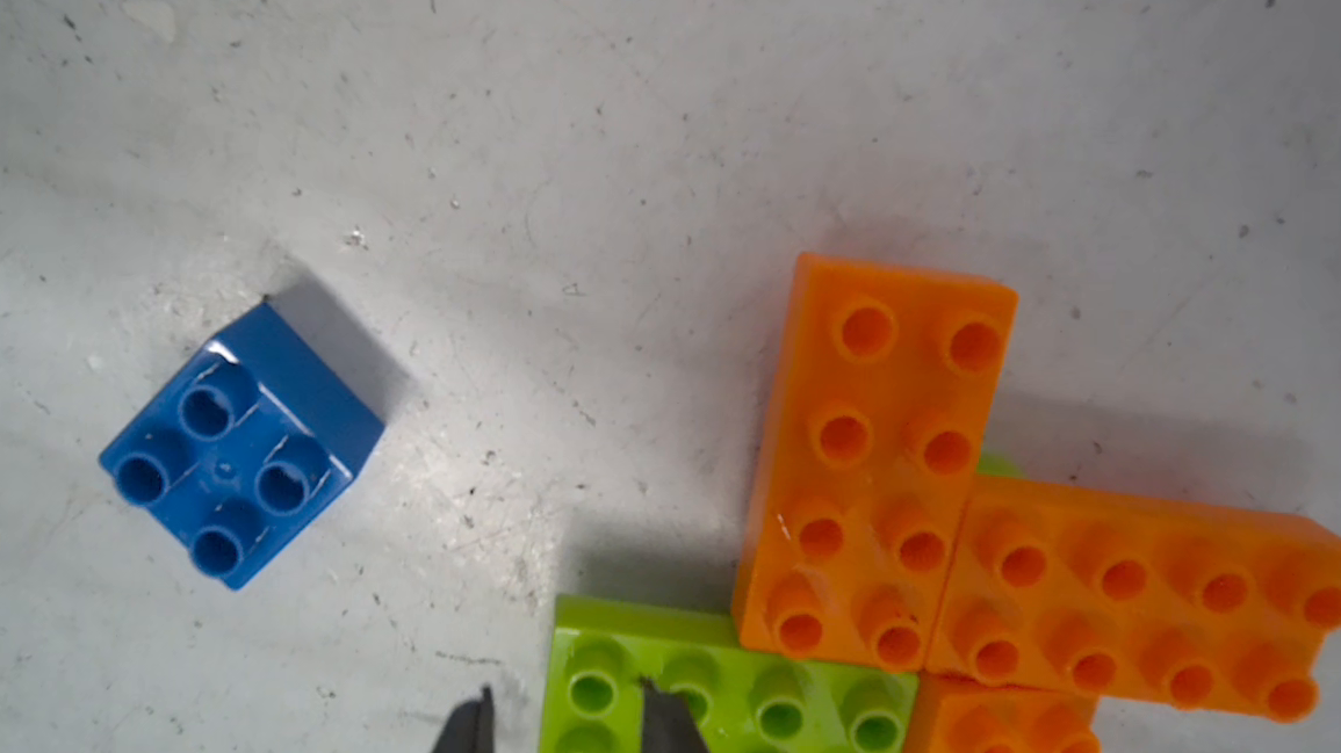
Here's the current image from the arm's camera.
Q: Let me know the depth of the blue brick at column 236, row 457. Reply in plain English.
A: 12.8 centimetres or so.
Q: Before I do anything, I need to know how wide the orange brick at column 893, row 341 is. Reply in plain English.
A: I'd estimate 3.4 centimetres.
Q: how long the orange brick at column 893, row 341 is? Reply in plain English.
A: Approximately 6.4 centimetres.
